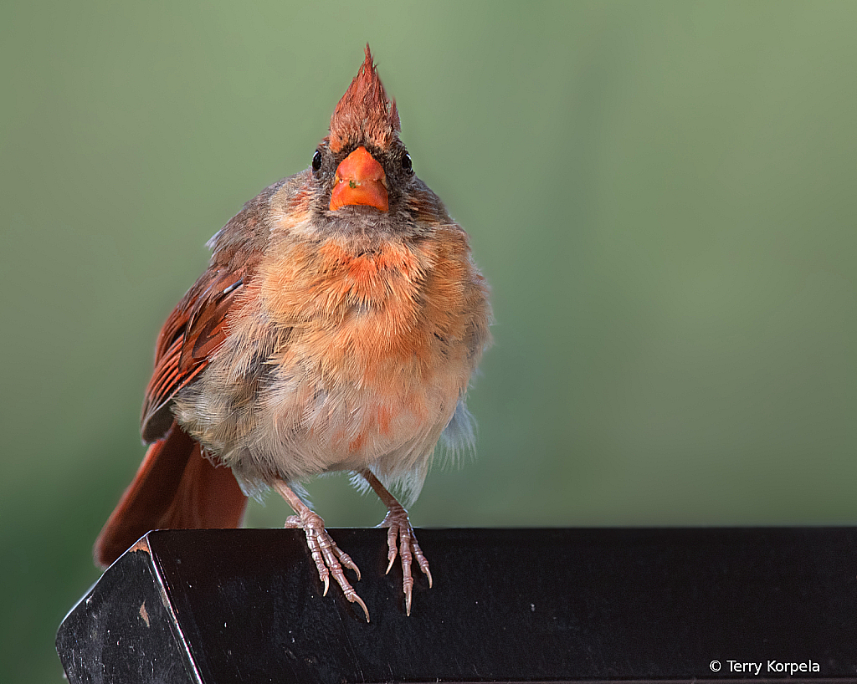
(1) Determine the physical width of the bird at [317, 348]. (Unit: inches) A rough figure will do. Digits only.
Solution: 4
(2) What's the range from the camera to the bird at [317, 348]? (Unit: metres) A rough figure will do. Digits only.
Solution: 0.44
